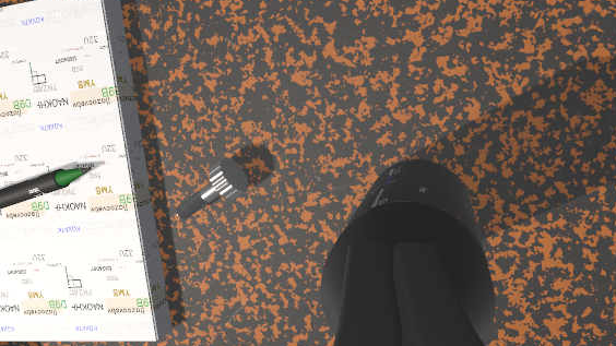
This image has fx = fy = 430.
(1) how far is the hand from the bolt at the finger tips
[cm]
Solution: 17.7 cm
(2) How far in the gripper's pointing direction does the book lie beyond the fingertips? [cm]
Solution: 16.9 cm
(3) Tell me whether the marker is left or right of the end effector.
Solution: left
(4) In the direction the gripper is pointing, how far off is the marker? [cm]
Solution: 16.9 cm
